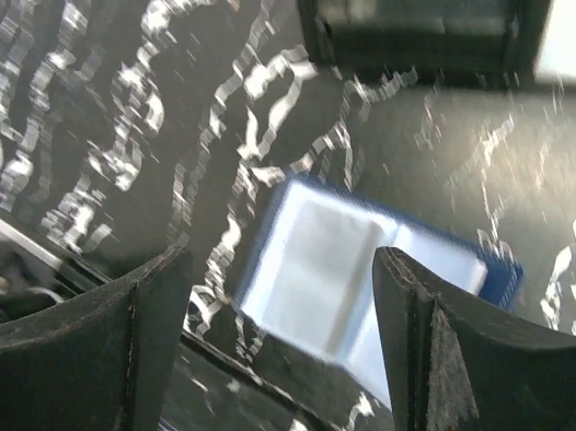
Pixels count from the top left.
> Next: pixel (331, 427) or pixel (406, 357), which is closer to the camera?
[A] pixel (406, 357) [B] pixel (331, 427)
A
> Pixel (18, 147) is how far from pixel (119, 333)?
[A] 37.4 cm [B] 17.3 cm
A
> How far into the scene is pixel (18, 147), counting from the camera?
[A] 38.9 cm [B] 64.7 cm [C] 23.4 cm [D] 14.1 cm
A
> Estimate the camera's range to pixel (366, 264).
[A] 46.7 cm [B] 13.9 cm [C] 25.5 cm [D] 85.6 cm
C
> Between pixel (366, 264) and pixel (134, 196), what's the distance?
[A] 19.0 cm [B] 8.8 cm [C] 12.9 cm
A
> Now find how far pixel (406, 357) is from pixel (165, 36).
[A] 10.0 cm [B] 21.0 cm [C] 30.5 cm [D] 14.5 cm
C
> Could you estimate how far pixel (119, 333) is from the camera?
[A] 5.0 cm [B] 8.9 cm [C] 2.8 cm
B
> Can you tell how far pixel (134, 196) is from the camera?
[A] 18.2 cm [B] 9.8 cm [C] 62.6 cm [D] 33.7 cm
D
